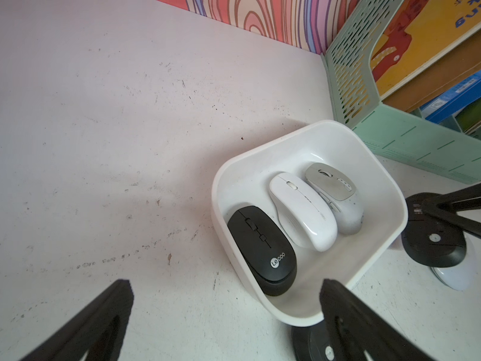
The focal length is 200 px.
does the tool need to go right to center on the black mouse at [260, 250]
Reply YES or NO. YES
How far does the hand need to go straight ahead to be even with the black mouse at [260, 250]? 101mm
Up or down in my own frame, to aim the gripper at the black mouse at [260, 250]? down
